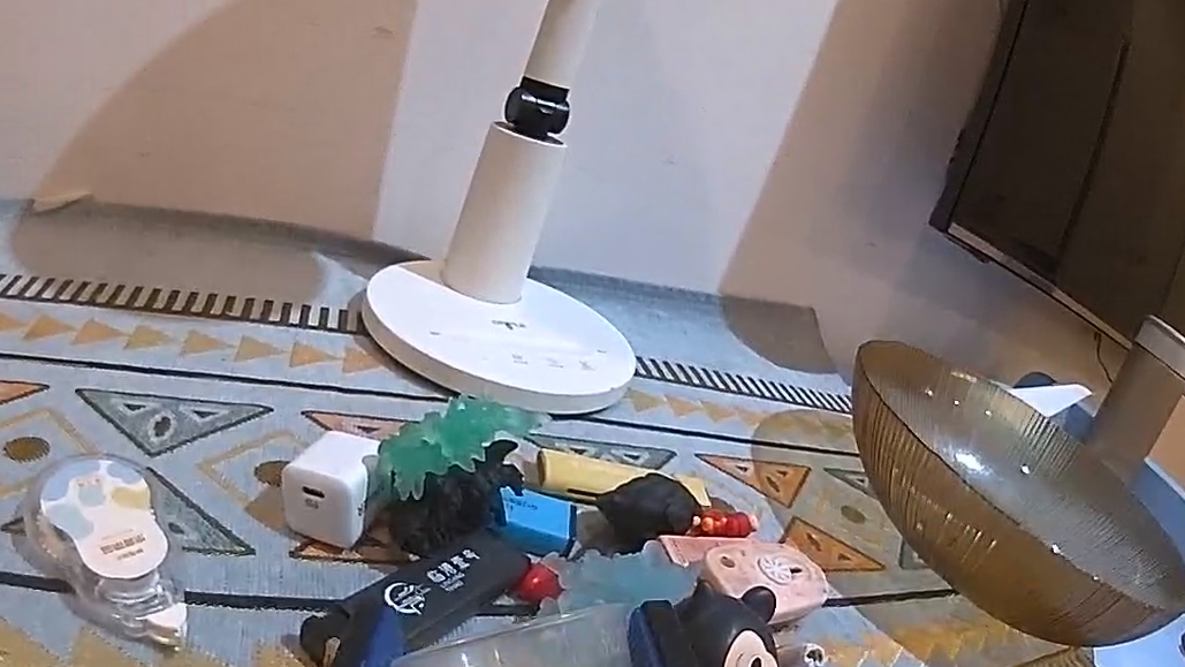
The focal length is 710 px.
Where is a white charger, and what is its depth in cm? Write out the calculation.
Position in the image: (328, 482)
Edges: (317, 539), (334, 432)
Apparent size = √((334 − 317)² + (539 − 432)²) = 108 px
True size ≈ 3.6 cm
Distance = focal length × true size ÷ apparent size = 710 × 3.6 ÷ 108 = 23.7 cm
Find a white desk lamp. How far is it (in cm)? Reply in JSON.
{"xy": [469, 320], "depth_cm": 38.0}
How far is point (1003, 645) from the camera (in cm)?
29.4
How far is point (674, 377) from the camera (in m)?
0.443
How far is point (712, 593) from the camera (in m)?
0.190
